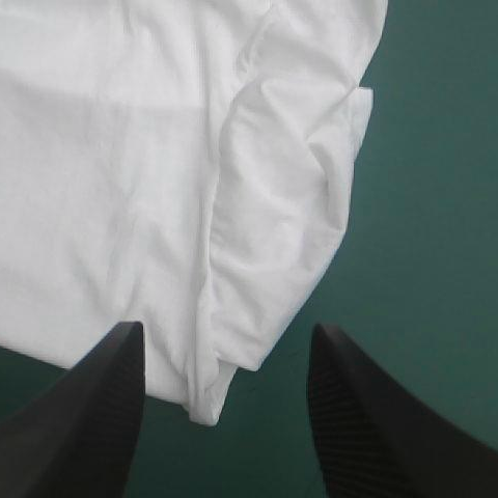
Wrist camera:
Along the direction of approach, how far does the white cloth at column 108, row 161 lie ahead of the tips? Looking down the gripper's axis, the fingertips are behind the white cloth at column 108, row 161 by 21.8 centimeters.
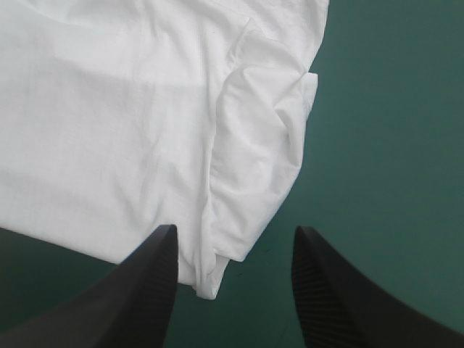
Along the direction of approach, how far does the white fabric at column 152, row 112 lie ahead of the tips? Looking down the gripper's axis, the fingertips are behind the white fabric at column 152, row 112 by 22.7 centimeters.
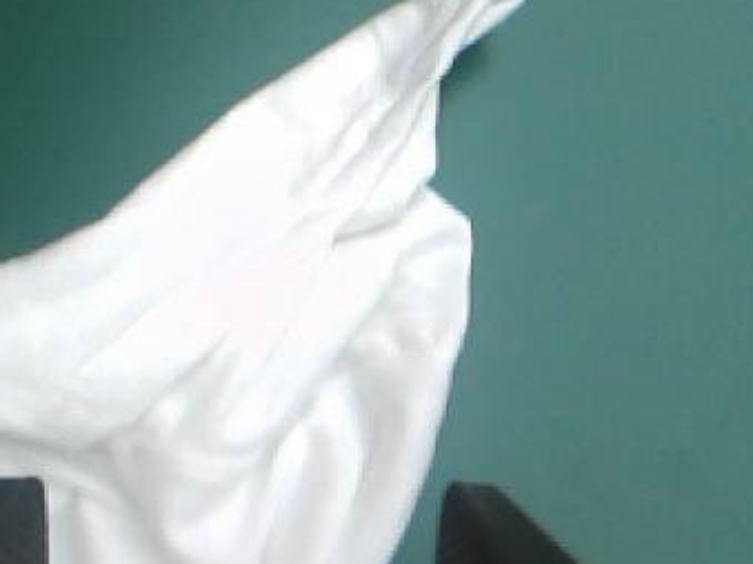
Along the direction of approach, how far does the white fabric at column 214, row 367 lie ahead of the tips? Looking down the gripper's axis, the fingertips are behind the white fabric at column 214, row 367 by 15.0 centimeters.
